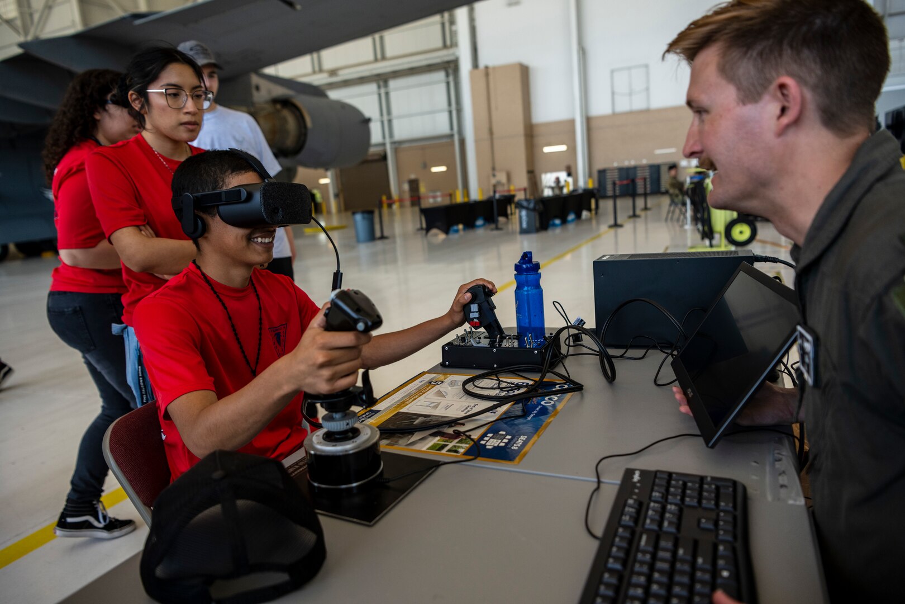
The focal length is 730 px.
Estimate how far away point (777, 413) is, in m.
1.29
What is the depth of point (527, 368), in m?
1.73
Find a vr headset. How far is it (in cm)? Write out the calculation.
Position in the image: (247, 203)
Opposite edges: (175, 210), (310, 197)
Size in pixels = √((310 - 175)² + (210 - 197)²) = 136 px
Physical size ≈ 26.8 cm
Depth = focal length · physical size / size in pixels = 730 · 26.8 / 136 = 143.9 cm
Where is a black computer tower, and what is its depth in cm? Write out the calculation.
Position in the image: (661, 288)
Opposite edges: (595, 311), (753, 261)
Size in pixels = √((753 - 595)² + (311 - 261)²) = 166 px
Physical size ≈ 42.6 cm
Depth = focal length · physical size / size in pixels = 730 · 42.6 / 166 = 187.3 cm
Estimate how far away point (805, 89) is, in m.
1.08
